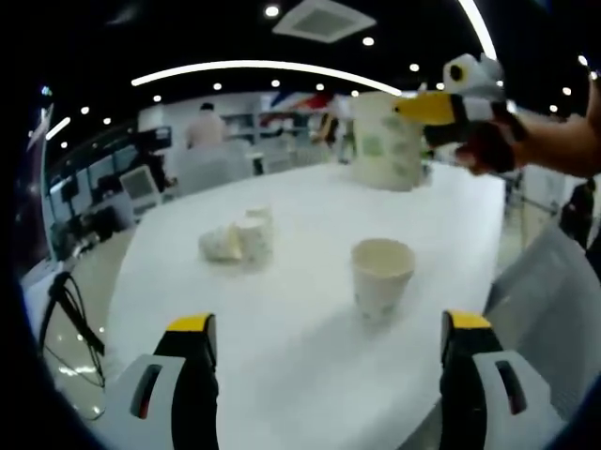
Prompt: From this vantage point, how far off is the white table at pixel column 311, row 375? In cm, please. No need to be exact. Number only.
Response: 17

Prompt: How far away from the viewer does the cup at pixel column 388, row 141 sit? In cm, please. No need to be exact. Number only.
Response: 68

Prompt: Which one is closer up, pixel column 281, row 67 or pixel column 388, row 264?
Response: pixel column 388, row 264

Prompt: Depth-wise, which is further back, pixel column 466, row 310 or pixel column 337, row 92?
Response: pixel column 337, row 92

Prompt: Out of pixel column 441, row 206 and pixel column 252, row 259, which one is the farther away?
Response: pixel column 441, row 206

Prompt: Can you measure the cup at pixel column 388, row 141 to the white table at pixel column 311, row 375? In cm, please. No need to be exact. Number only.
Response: 76

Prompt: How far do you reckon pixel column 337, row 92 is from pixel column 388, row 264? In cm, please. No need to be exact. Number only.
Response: 704

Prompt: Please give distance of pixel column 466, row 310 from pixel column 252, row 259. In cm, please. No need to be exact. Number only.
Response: 36

